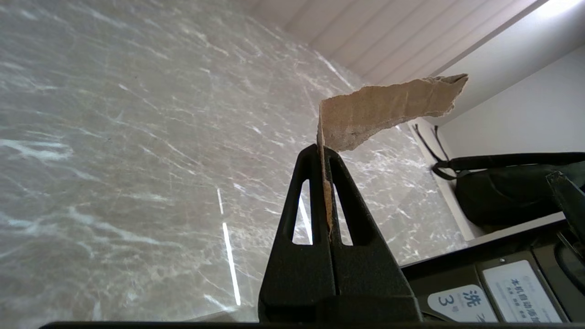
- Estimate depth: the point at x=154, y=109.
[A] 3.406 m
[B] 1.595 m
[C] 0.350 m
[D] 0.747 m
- [C] 0.350 m
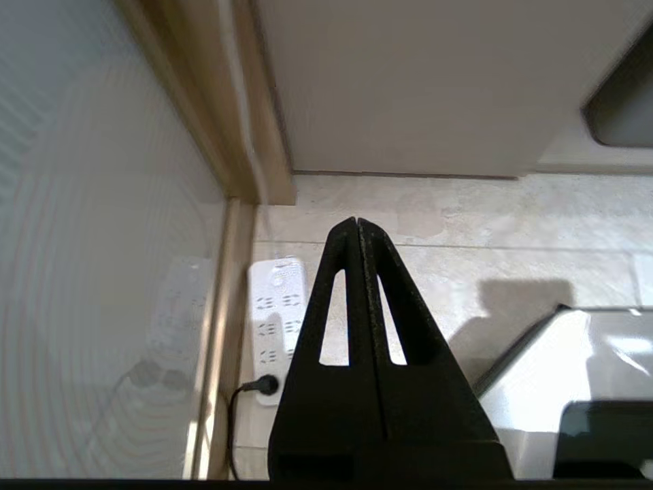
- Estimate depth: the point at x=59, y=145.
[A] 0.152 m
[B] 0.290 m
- [B] 0.290 m
